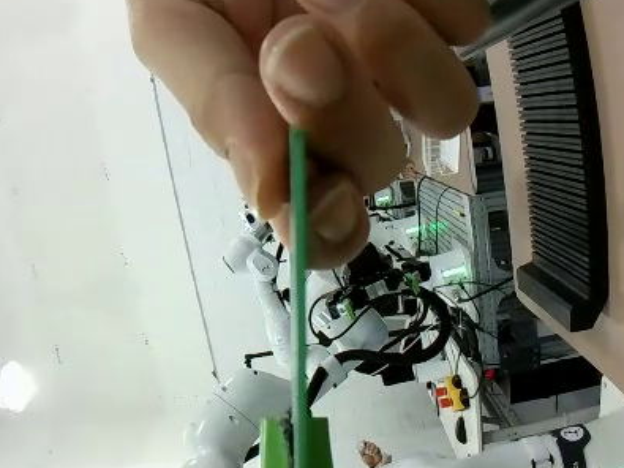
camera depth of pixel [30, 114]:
4830 millimeters.
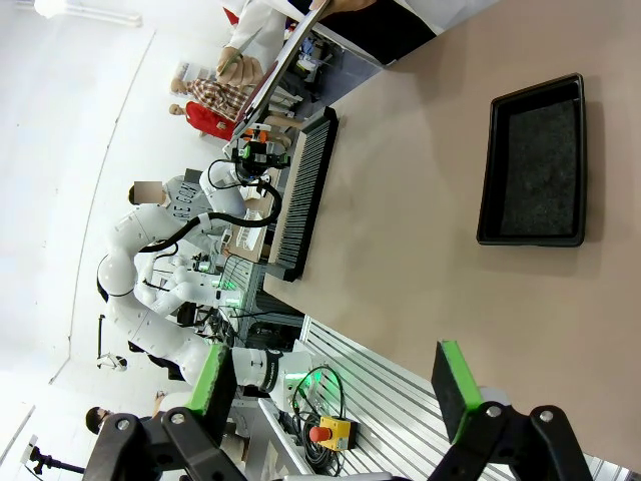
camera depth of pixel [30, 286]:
4096 millimeters.
